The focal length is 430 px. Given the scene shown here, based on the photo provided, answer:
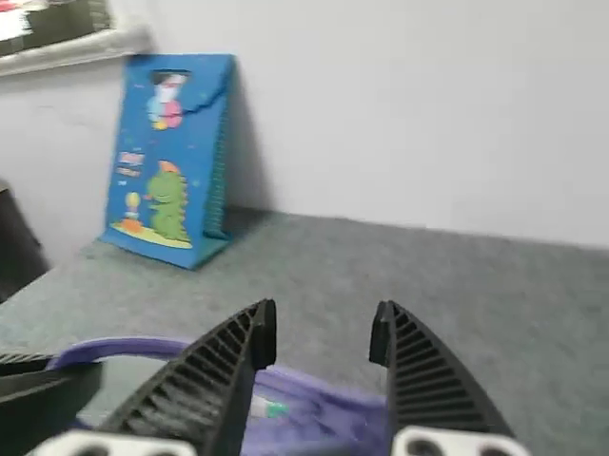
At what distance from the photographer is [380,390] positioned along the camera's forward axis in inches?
13.41

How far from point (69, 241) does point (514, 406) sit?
43.31 inches

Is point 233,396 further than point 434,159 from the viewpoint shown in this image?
No

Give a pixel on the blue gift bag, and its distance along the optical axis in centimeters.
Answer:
[172,157], 56.6 centimeters

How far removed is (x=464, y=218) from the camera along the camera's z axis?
1.577 ft

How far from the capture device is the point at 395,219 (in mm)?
527

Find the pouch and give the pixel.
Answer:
(314, 413)

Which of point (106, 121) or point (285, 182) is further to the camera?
point (106, 121)

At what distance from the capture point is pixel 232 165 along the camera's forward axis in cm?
61.9

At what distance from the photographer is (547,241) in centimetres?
44.6

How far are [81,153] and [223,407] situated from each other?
35.45 inches

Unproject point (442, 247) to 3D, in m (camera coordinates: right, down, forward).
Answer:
(0.143, 0.021, 0.474)

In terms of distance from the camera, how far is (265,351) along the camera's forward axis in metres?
0.119

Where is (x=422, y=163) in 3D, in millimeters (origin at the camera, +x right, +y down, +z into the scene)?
(120, -71, 473)

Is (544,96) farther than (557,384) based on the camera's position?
Yes

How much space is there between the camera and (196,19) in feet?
1.731

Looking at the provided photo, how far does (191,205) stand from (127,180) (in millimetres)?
149

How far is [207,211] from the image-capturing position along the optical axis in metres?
0.531

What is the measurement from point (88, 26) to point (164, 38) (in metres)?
0.183
